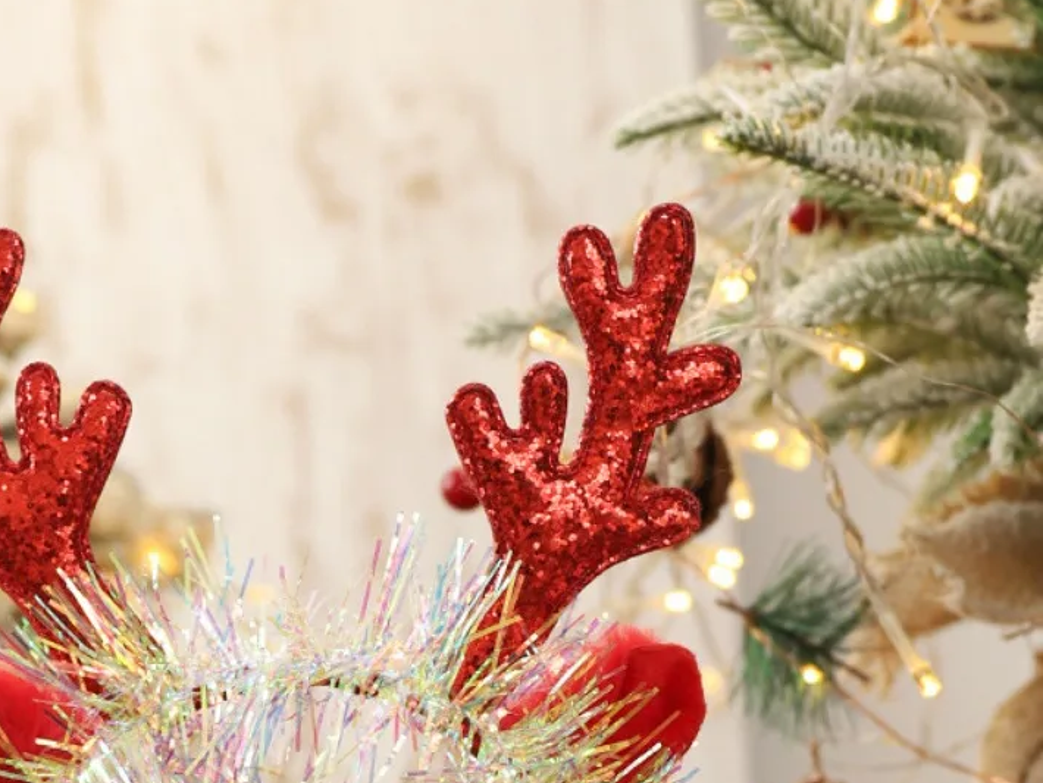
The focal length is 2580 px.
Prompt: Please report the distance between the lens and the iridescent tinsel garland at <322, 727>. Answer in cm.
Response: 63.7 cm.

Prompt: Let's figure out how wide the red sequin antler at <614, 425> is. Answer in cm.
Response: 6.4 cm.

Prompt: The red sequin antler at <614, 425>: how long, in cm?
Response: 11.5 cm.

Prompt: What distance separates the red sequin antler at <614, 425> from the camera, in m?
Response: 0.631 m.

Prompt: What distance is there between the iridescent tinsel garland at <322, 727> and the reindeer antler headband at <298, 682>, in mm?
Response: 32 mm.

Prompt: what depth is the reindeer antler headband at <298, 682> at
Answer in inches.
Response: 23.9 in.

